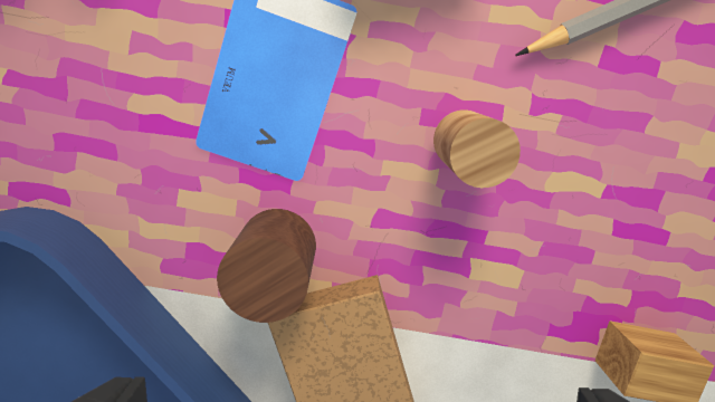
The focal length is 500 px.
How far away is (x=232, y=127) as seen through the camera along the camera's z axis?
0.786 feet

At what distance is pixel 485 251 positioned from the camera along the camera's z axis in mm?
257

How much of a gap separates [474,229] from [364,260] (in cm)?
5.8

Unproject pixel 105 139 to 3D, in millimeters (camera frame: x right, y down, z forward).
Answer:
(-122, -30, 241)

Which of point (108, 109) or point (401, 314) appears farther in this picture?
point (401, 314)

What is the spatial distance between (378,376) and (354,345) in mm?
21

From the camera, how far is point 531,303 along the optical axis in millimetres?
265

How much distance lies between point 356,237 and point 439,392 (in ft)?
0.34

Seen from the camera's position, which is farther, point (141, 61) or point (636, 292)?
point (636, 292)

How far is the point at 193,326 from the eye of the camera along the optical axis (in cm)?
26.7

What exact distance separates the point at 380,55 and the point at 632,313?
0.624 feet

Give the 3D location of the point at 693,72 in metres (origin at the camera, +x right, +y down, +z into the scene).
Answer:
(0.158, -0.061, 0.235)

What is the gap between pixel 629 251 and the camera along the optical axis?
258mm

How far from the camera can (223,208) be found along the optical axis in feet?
0.82

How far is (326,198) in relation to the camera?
0.819 ft

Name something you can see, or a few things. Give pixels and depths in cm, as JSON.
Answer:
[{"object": "box", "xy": [342, 346], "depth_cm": 24.7}, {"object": "card", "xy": [275, 82], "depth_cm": 23.4}, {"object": "cylinder", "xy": [477, 147], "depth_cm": 20.0}, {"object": "block", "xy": [652, 364], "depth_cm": 23.9}]

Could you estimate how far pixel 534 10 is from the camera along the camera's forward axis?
228 mm
